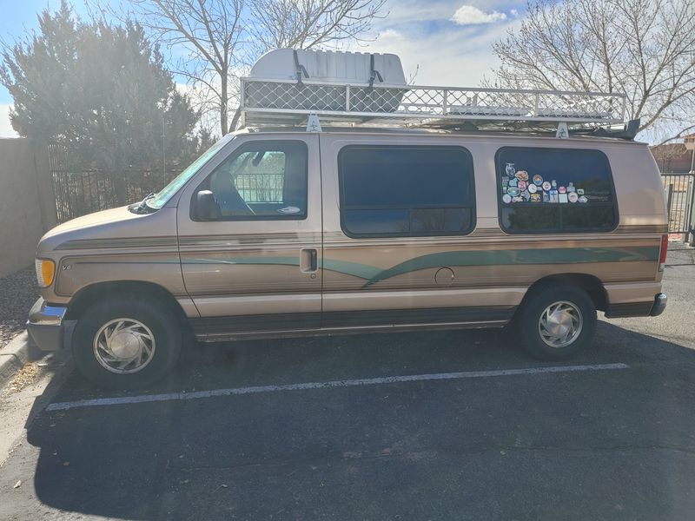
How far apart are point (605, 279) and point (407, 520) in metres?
3.18

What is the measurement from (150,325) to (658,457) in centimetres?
377

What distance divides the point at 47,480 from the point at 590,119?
17.0 feet

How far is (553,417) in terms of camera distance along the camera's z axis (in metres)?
3.81

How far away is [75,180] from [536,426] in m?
8.88

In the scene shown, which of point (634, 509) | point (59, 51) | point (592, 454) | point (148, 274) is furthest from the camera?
point (59, 51)

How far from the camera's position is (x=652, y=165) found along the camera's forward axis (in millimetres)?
4805

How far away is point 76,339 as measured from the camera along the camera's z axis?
4.03 metres

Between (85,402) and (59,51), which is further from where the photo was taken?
(59,51)

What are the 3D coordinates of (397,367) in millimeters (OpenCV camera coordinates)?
(464, 996, 4715)

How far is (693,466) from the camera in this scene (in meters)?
3.19

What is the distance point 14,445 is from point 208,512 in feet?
5.45

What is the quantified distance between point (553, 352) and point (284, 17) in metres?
10.3

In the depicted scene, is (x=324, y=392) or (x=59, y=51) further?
(x=59, y=51)

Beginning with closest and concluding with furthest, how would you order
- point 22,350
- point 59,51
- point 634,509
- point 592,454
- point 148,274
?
point 634,509
point 592,454
point 148,274
point 22,350
point 59,51

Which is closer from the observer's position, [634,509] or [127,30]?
[634,509]

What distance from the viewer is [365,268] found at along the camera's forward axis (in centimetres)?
432

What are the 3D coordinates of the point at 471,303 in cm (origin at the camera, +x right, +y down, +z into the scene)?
(112, 39, 461)

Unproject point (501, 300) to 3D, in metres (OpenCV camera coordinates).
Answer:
(1.42, 0.37, 4.66)

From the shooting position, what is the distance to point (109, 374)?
13.5 feet

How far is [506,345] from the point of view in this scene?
5328mm

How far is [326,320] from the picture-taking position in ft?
14.5

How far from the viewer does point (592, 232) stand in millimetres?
4660
